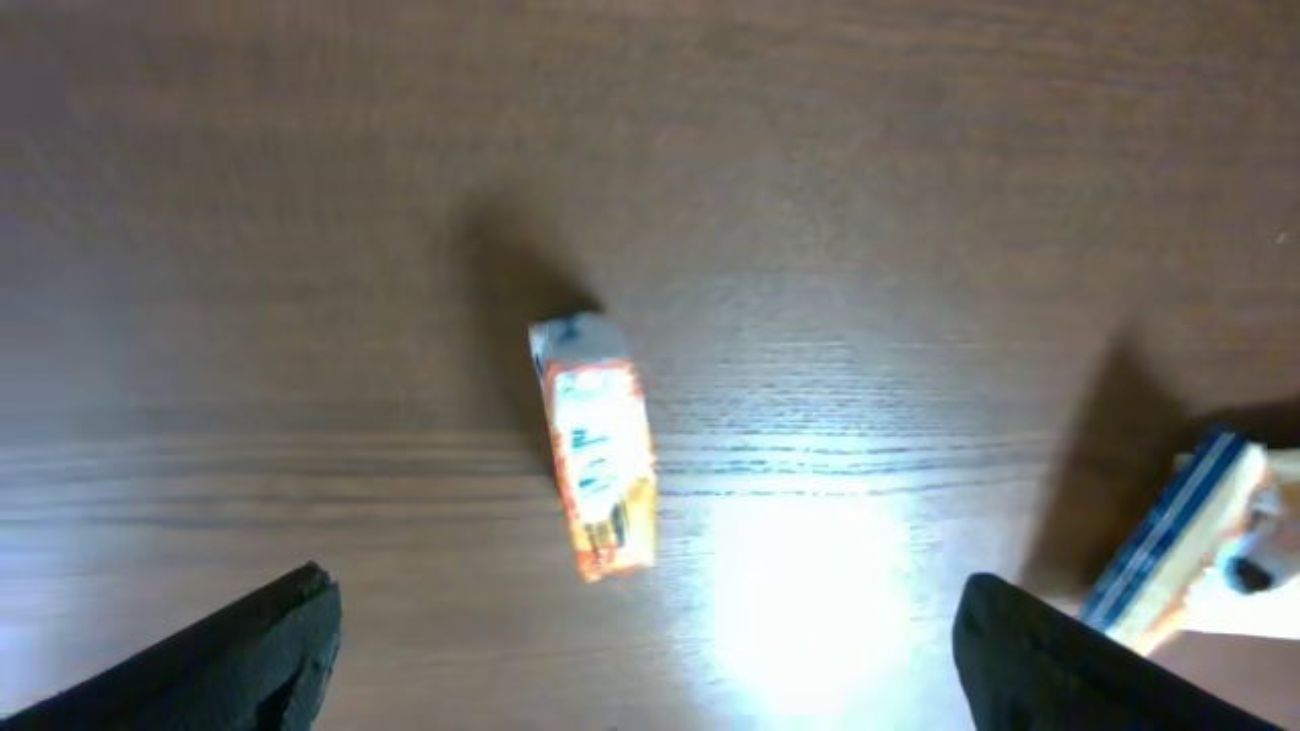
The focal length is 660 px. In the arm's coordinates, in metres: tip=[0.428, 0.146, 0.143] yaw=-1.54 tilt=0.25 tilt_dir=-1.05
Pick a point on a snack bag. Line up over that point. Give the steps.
Snack bag: at (594, 396)
Going straight down, the gripper lands at: (568, 377)
Gap right in the image ~ 0.007 m
Gap up in the image ~ -0.005 m
Image right, in the arm's axes = (cos(yaw), sin(yaw)) = (cos(-1.54), sin(-1.54)) = (0.031, -1.000)
Image up, in the arm's axes = (-sin(yaw), cos(yaw)) = (1.000, 0.031)
Move = gap right * image right + gap up * image up = 0.007 * (0.031, -1.000) + (-0.005) * (1.000, 0.031) = (-0.005, -0.007) m
New position = tip + move = (0.428, 0.146) + (-0.005, -0.007) = (0.423, 0.139) m
Distance to move = sqrt((-0.005)**2 + (-0.007)**2) = 0.009 m
Already lined up (within 0.02 m)? 0.009 < 0.02, so yes
